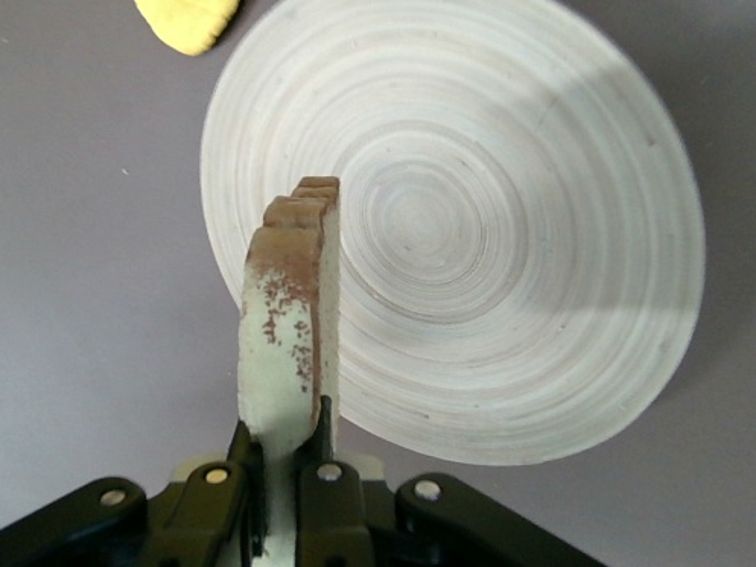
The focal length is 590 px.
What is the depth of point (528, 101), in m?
0.290
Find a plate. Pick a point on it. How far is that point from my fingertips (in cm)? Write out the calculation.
Where the fingertips would meet: pixel (287, 427), depth ≈ 16.4 cm
Plate: pixel (524, 240), depth ≈ 32.4 cm
Forward = object depth - fingertip depth = 32.4 - 16.4 = 16.0 cm
Right of the fingertips ≈ 12.0 cm
Down from the fingertips ≈ -4.5 cm
Total distance = sqrt(forward^2 + right^2 + down^2) = sqrt(16.0^2 + 12.0^2 + (-4.5)^2) = 20.5 cm
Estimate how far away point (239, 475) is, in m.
0.118
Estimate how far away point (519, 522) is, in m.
0.100
